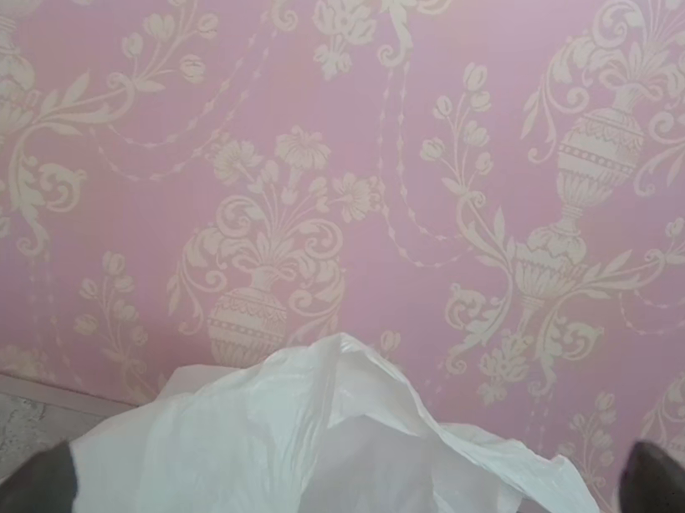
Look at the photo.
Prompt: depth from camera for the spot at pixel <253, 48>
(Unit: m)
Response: 0.484 meters

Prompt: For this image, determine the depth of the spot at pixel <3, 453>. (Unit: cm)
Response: 53.9 centimeters

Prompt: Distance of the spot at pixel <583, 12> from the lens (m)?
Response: 0.478 meters

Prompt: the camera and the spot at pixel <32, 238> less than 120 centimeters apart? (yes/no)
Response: yes

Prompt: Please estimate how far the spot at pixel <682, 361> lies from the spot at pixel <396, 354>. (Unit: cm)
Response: 32.3 centimeters

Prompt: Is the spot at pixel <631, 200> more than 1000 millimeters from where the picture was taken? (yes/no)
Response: no

